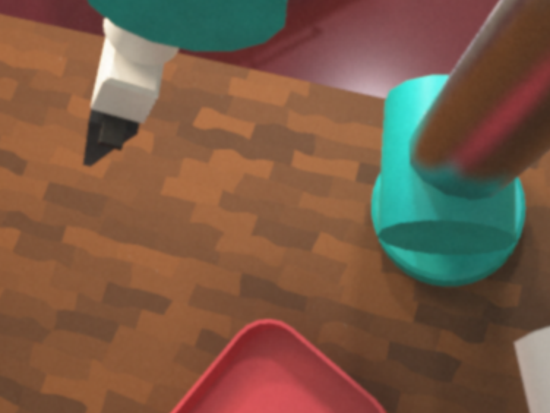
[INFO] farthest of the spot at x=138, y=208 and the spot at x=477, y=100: spot at x=138, y=208
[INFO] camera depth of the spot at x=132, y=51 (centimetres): 51.2
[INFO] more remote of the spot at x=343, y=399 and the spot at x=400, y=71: spot at x=400, y=71
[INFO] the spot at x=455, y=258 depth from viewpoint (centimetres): 71.3
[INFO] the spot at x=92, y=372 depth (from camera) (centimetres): 78.7
